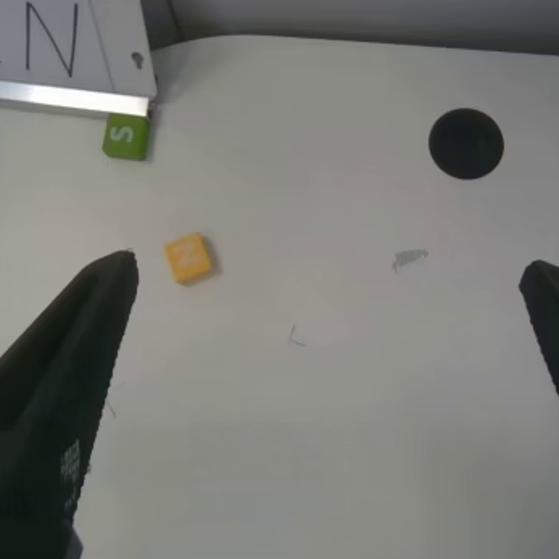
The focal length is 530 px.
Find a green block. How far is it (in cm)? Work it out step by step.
Location: (124, 145)
Endpoints: (104, 134), (148, 139)
Size in the image = sqrt((148 - 104)**2 + (139 - 134)**2) = 44 px
Actual size ~ 3.3 cm
Distance from the camera = focal length * actual size / size in the image = 530 * 3.3 / 44 = 39.8 cm
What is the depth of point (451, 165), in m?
0.411
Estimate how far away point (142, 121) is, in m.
0.403
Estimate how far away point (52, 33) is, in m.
0.371
